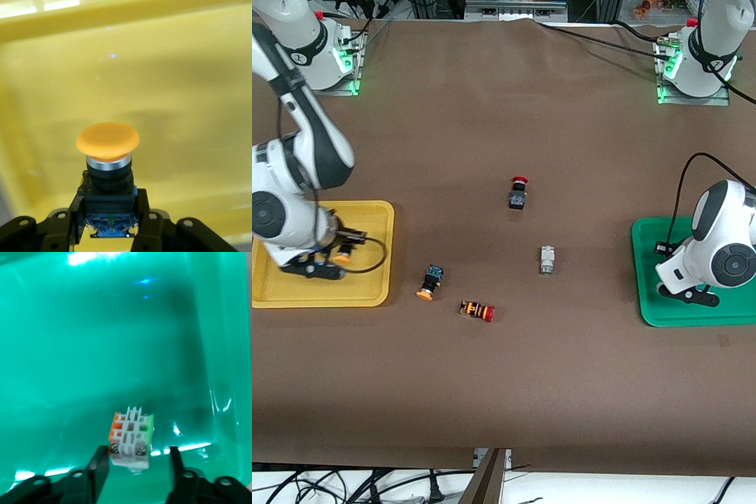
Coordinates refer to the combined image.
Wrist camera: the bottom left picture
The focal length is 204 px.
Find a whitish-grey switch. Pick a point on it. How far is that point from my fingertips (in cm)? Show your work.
Where the fingertips would meet: at (138, 456), depth ≈ 16.4 cm
Whitish-grey switch: at (132, 433), depth ≈ 15.5 cm
Ahead = object depth - fingertip depth = 15.5 - 16.4 = -0.9 cm
Right of the fingertips ≈ -0.4 cm
Down from the fingertips ≈ -2.2 cm
Distance = sqrt(ahead^2 + right^2 + down^2) = sqrt((-0.9)^2 + (-0.4)^2 + (-2.2)^2) = 2.4 cm
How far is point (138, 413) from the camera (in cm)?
17.3
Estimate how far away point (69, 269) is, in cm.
13.3
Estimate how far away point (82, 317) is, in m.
0.15
